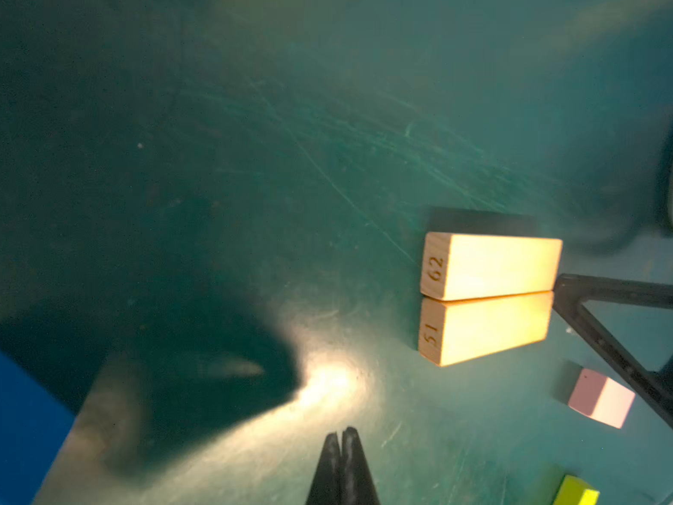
How far away does pixel 285,300 sit from the point where this was shot, in cm? 9.7
How far away does pixel 350,75 sit from the point where this was shot, in cm? 9.7
How far away does pixel 34,226 sit from the point where this was shot, in cm? 6.8
How far away does pixel 671,253 sit from the point where this was shot, in cm? 23.6
How far away does pixel 15,312 sit from the point where this was shot, in cm? 6.8
How far away does pixel 347,49 sit from the point where this was shot, in cm? 9.5
How far into the scene is pixel 169,240, counting from the camera, in cm? 8.0
